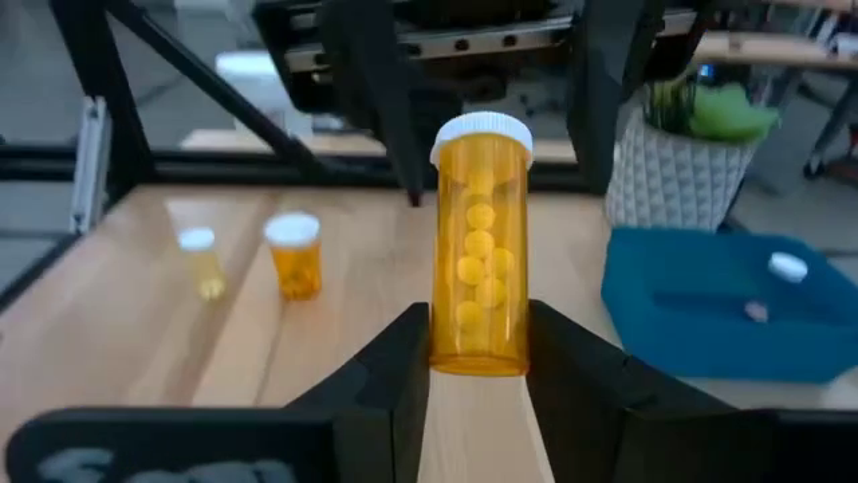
From the camera, how far is the small pale bottle @ (x=195, y=236)? A rough figure will do. Spell it out.
Three hundred fifty-six millimetres.

Quick one: depth of the cap @ (x=290, y=232)? A rough figure will do. Spell it out.
Three hundred sixty-three millimetres.

In the real world, how wide is the cap @ (x=290, y=232)? A rough figure will do. Spell it out.
Forty-five millimetres.

